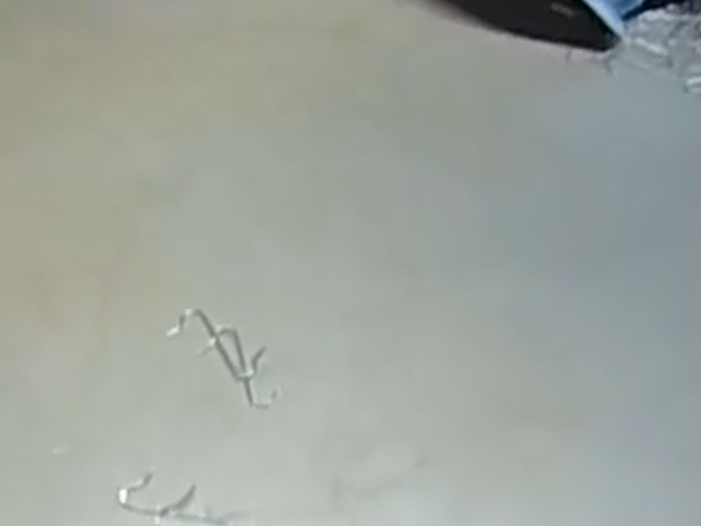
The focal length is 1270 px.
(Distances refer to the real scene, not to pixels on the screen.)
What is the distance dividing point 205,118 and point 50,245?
0.092 meters

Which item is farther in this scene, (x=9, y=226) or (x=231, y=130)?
(x=231, y=130)

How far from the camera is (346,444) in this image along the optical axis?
1.343 feet

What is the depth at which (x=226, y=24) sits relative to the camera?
1.852 feet

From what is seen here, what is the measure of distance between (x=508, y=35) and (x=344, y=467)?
0.247 m

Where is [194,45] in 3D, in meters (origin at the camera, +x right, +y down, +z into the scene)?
(-0.067, -0.094, 0.550)

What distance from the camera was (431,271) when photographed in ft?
1.523

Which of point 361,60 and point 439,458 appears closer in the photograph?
point 439,458

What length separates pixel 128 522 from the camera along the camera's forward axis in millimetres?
385

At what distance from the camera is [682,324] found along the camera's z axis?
1.494 ft

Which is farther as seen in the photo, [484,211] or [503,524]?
[484,211]

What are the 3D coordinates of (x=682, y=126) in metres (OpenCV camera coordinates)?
(0.141, -0.058, 0.534)

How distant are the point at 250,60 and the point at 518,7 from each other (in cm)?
12.8

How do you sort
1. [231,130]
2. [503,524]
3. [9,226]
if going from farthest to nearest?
[231,130], [9,226], [503,524]

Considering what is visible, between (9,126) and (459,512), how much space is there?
23.8 centimetres

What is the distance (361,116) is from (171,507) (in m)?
0.202

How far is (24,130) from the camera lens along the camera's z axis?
0.500m

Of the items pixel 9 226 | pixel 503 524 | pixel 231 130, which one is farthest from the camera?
pixel 231 130

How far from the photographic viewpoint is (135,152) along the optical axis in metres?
0.496

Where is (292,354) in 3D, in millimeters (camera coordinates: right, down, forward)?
(-19, 31, 433)

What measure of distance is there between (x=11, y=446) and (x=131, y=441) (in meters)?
0.037

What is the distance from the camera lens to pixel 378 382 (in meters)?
0.428

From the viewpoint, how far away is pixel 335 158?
50.8cm
